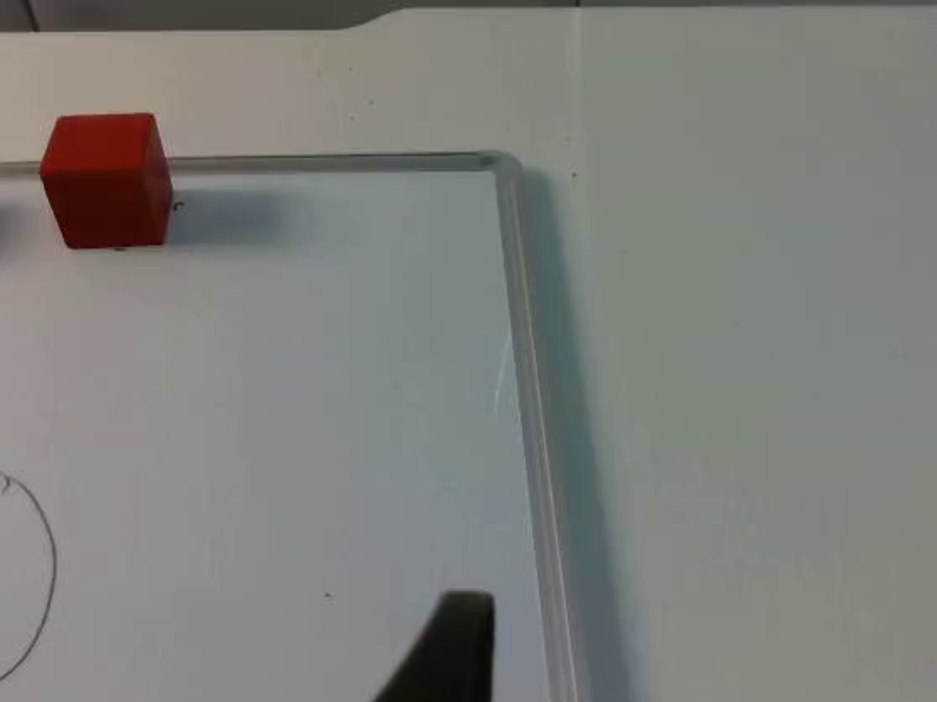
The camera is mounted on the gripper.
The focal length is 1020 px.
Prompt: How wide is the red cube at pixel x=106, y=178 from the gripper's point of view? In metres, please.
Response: That'd be about 0.062 metres.

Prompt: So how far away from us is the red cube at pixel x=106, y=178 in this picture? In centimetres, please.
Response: 50.3 centimetres or so.

